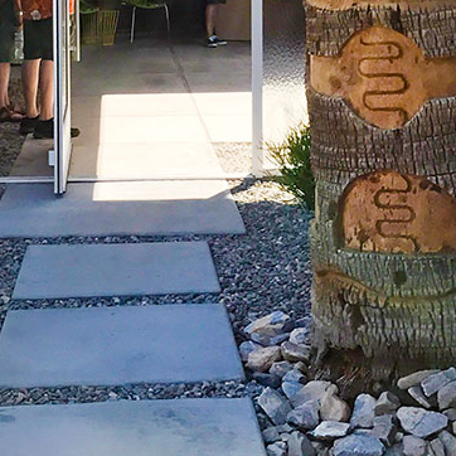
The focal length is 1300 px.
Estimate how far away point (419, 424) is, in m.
3.715
